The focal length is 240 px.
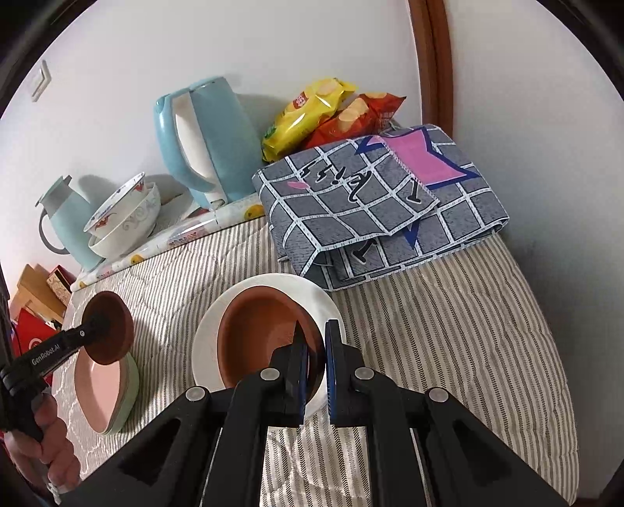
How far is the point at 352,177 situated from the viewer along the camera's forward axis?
10.34 inches

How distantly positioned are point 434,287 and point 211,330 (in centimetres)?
21.0

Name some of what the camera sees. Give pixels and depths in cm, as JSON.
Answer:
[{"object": "white bowl", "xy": [323, 304], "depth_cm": 17.3}, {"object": "pale green plate", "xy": [130, 394], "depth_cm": 18.5}, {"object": "reddish brown bowl", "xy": [257, 335], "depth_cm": 12.7}]

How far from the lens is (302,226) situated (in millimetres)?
208

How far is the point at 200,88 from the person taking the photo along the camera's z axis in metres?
0.229

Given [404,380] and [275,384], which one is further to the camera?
[404,380]

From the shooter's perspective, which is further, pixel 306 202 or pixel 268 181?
pixel 268 181

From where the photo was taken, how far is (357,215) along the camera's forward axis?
237 mm

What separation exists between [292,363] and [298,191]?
209 millimetres

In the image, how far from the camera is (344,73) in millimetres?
345

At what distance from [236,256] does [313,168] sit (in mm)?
147

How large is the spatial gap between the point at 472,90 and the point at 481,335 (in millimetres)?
406

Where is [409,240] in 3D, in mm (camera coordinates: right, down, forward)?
(98, -27, 240)

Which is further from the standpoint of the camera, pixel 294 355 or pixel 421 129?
pixel 421 129

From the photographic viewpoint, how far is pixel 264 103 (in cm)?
37.2

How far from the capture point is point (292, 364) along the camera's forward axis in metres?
0.083

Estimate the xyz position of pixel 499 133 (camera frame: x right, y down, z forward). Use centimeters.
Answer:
(30.0, -21.8, 26.4)

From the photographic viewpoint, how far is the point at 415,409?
61mm
